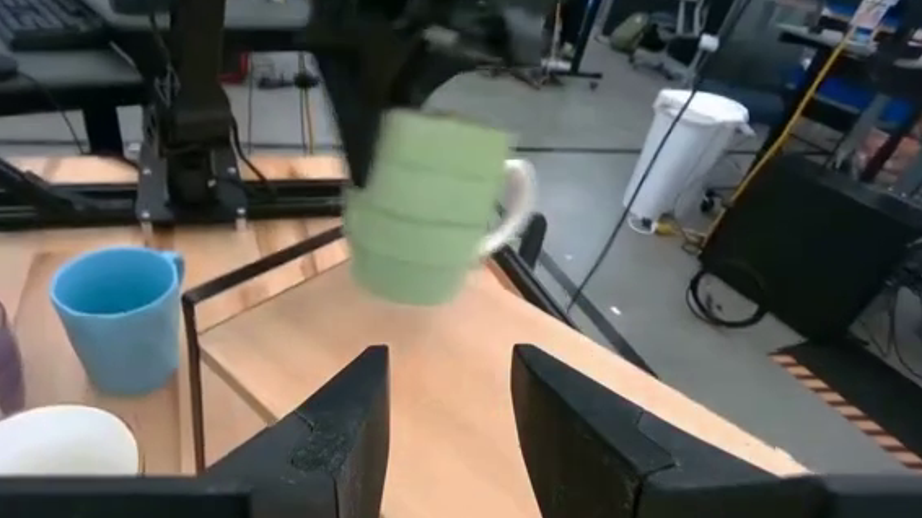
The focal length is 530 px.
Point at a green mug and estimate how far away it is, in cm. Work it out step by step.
Pixel: (422, 210)
Opposite edges: (390, 300), (478, 125)
Size in the image = √((478 - 390)² + (300 - 125)²) = 196 px
Actual size ≈ 11.3 cm
Depth = focal length · actual size / size in the image = 530 · 11.3 / 196 = 30.6 cm
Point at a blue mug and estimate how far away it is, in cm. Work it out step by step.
Pixel: (119, 284)
Opposite edges: (111, 392), (119, 248)
Size in the image = √((119 - 111)² + (392 - 248)²) = 144 px
Actual size ≈ 12.0 cm
Depth = focal length · actual size / size in the image = 530 · 12.0 / 144 = 44.2 cm
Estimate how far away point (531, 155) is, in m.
3.310
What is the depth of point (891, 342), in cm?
217.4
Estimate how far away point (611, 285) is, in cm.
229.7
